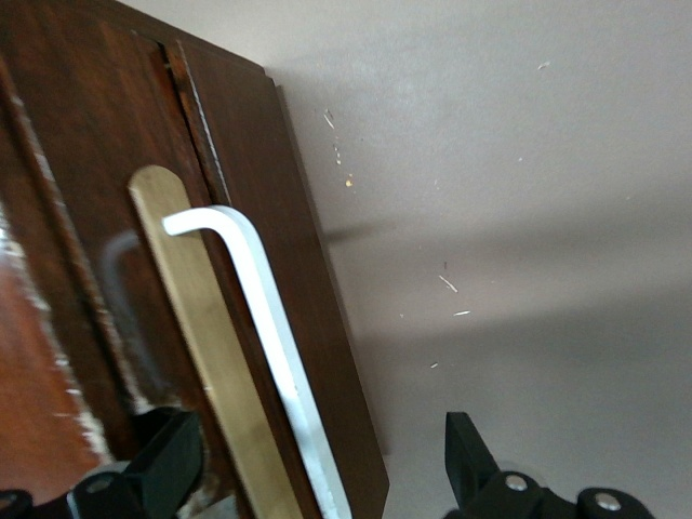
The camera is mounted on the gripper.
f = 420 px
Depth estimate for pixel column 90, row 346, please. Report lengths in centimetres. 12.7 cm.
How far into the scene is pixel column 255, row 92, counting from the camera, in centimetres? 25.9 cm.
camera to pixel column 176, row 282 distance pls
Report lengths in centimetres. 15.4 cm.
